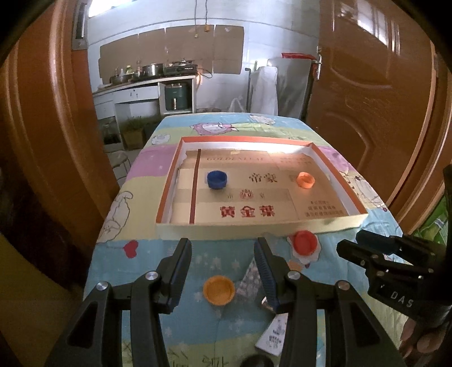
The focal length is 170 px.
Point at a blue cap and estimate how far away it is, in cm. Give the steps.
Pixel: (217, 179)
Endpoints: (207, 180), (226, 178)
Size in the image = √((226 - 207)² + (180 - 178)²) = 19 px
Physical size ≈ 3.0 cm
Depth = focal length · physical size / size in the image = 170 · 3.0 / 19 = 26.8 cm
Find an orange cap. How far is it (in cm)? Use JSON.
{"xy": [219, 289], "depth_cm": 15.1}
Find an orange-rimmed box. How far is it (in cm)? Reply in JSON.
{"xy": [261, 199], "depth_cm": 25.1}
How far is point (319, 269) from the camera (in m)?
0.17
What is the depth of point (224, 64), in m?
1.58
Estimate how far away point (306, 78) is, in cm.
97.1
